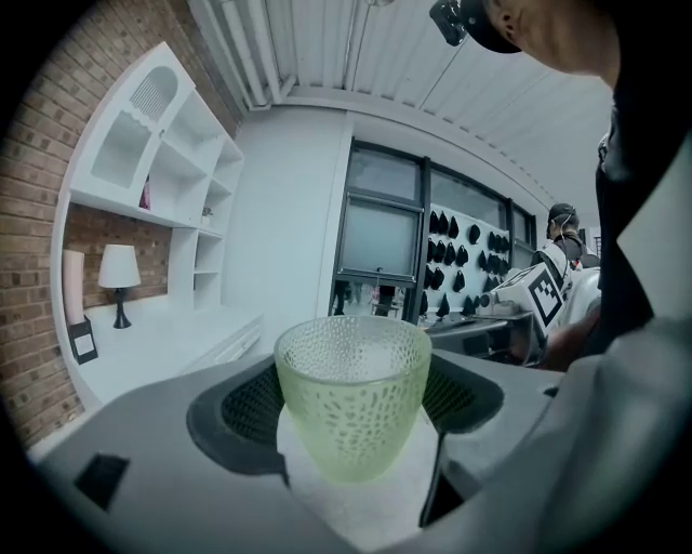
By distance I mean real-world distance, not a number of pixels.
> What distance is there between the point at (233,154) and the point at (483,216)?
About 9.5 ft.
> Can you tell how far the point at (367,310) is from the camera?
About 5.4 ft.
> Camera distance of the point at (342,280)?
About 4.9 ft.
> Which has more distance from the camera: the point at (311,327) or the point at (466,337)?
The point at (466,337).
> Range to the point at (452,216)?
About 5.6 ft.
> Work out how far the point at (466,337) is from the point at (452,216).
About 6.8 ft.
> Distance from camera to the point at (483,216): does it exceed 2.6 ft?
Yep.
